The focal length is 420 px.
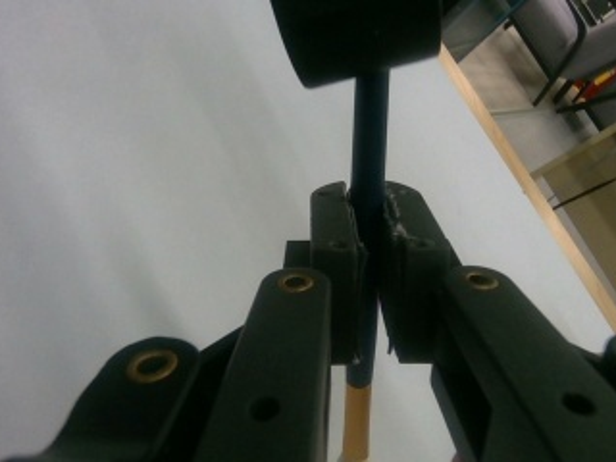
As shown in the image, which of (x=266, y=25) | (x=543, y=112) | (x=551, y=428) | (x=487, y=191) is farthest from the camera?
(x=543, y=112)

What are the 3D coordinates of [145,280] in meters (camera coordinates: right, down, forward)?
(-0.057, 0.017, 0.151)

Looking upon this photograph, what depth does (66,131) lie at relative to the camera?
0.160m

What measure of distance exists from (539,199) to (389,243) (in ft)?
1.414

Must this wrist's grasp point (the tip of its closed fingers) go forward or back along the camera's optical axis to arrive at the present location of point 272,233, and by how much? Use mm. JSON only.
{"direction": "forward", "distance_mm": 80}

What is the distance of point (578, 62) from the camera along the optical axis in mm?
2926

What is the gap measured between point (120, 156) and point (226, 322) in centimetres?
7.6

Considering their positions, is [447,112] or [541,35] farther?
[541,35]

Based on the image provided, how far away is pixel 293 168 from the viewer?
0.218 meters

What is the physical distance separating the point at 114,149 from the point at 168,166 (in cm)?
2.1

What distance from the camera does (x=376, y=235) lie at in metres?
0.101

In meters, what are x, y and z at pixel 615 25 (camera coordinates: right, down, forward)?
(2.065, -1.381, 2.676)

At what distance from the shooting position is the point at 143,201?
0.164 metres

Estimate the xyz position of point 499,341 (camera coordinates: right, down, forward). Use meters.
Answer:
(0.027, 0.015, 0.057)

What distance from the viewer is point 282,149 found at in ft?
0.721

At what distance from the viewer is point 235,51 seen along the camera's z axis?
0.234 metres

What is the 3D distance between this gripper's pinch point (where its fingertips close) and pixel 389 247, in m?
0.024

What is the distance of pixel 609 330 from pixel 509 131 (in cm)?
232.8

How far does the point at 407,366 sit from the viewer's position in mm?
202

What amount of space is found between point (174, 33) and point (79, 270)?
0.134m

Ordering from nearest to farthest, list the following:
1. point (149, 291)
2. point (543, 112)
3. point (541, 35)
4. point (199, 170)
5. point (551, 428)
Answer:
point (551, 428) < point (149, 291) < point (199, 170) < point (541, 35) < point (543, 112)

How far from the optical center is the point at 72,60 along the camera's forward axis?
0.174m

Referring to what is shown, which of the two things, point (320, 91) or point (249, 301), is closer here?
point (249, 301)

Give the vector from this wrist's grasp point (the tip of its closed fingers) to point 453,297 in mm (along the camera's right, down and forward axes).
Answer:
(9, 5, -43)

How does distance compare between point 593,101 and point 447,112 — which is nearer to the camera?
point 447,112

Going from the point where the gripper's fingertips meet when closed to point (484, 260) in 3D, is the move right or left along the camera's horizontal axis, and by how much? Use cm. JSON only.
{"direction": "right", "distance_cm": 10.7}

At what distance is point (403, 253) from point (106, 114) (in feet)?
0.475
